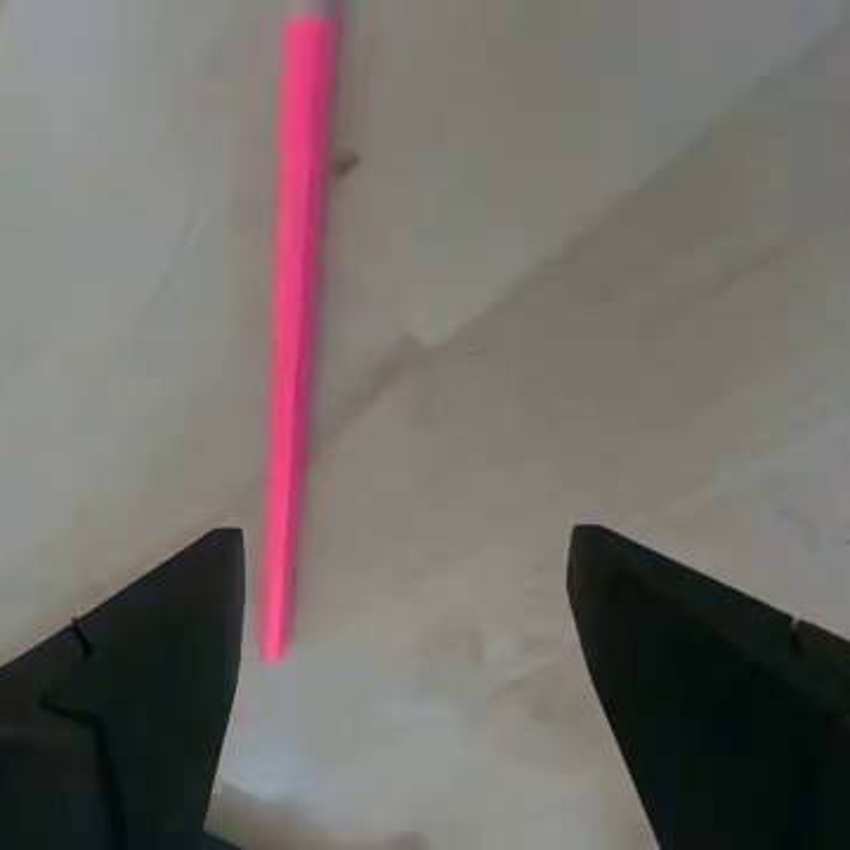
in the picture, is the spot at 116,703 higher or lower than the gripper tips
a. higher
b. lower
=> b
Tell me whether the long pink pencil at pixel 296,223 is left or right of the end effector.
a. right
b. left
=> b
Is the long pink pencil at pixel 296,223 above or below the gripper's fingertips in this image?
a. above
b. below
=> a
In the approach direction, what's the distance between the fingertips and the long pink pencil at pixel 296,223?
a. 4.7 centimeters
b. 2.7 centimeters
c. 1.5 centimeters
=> a
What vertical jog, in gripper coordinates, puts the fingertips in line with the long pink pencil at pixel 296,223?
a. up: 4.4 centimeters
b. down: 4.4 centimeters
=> a
